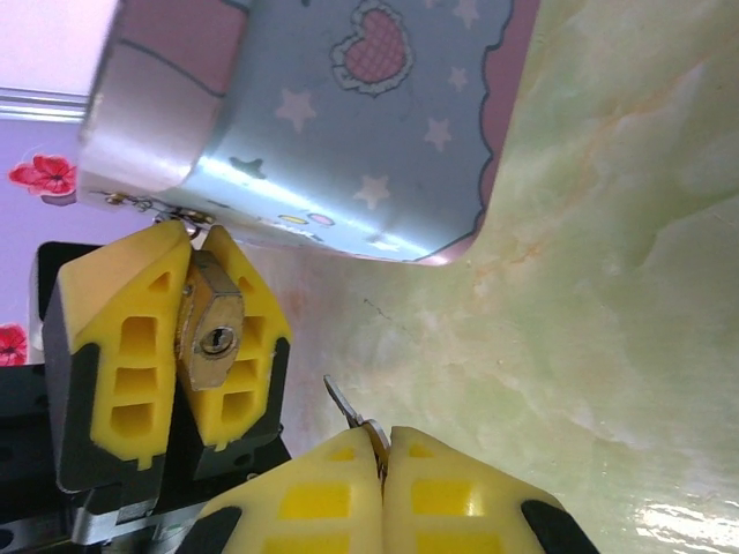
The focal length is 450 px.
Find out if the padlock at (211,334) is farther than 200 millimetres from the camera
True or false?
false

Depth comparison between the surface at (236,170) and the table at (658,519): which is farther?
the table at (658,519)

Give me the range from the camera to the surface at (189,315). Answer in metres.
approximately 0.116 metres

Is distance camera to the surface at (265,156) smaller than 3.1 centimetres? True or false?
false

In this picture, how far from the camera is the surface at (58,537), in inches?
approximately 4.9 inches

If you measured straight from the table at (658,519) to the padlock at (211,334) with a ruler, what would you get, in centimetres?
approximately 12.3 centimetres

